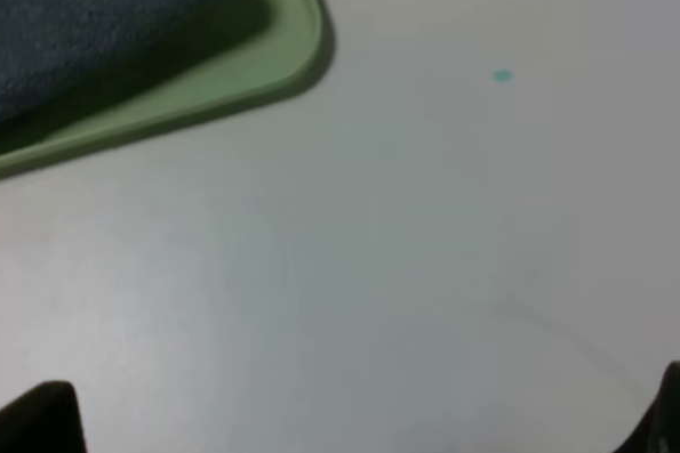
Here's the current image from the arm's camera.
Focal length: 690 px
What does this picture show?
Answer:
A mostly bare white surface with the corner of a green tray holding a dark grey cloth at the upper left.
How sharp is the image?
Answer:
Slightly blurry and soft
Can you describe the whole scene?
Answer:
The camera looks down on a pale, mostly empty surface with a small teal spot toward the upper right. Part of a green tray with a dark, fuzzy cloth on it enters from the upper left. Dark gripper tips show at the two bottom corners.
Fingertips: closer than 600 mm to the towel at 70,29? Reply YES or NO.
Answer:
YES
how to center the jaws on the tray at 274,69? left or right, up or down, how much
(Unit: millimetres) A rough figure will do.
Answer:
Left: 35 mm / up: 24 mm
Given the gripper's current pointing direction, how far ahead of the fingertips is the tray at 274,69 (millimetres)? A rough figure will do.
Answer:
264 mm
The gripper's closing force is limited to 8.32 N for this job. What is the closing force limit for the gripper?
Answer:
The closing force limit is 8.32 N.
